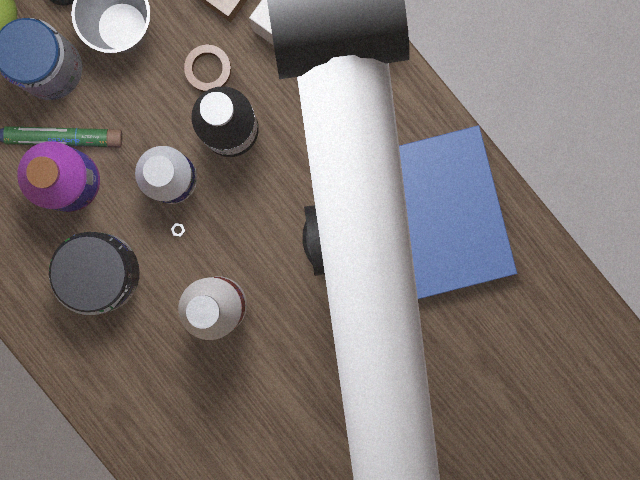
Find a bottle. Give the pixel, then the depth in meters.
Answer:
(225, 121), 1.485 meters

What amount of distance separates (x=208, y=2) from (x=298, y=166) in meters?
0.194

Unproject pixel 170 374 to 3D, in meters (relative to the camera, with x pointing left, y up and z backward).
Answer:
(0.157, -0.141, -1.713)

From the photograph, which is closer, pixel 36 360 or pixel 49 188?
pixel 49 188

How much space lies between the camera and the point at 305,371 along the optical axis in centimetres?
171.3

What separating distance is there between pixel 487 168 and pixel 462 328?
0.171 m

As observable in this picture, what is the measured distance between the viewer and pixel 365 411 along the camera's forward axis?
93.6 cm

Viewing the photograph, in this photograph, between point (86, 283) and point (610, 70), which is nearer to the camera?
point (86, 283)

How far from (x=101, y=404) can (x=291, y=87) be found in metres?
0.388

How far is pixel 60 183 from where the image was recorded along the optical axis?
157.3 centimetres

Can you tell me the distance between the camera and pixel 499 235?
1.682 metres

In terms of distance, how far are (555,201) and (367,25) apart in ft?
6.044

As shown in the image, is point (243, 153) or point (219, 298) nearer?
point (219, 298)

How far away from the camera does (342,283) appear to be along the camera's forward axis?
3.000 feet

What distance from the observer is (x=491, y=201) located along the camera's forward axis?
168.3 cm

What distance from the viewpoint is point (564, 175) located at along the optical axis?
2.666 m

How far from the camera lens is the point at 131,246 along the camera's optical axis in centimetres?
171.5

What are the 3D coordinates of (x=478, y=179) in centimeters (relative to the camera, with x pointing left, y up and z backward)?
(-16.3, 6.2, -168.3)
